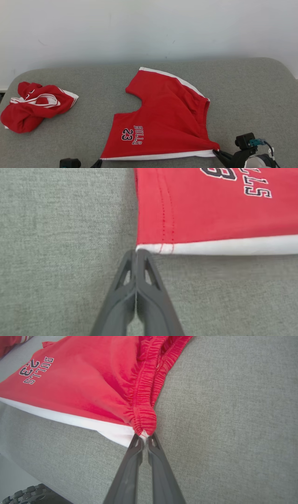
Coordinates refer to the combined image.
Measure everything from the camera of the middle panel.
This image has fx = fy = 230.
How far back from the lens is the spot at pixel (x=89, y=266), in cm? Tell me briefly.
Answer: Somewhere near 11.5 cm.
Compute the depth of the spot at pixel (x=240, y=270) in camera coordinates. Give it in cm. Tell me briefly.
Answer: 15.2 cm or so.
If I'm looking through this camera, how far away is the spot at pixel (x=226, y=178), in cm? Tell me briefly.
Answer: The depth is 15.0 cm.
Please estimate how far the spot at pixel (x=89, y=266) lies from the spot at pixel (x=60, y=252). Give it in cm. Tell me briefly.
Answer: Best guess: 1.6 cm.
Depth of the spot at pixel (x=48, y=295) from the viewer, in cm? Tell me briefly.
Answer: I'd say 10.5 cm.
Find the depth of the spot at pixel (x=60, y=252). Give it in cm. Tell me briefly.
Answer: Somewhere near 11.2 cm.
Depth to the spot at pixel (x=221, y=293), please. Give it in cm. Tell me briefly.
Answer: Somewhere near 14.1 cm.
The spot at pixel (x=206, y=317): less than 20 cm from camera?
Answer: yes
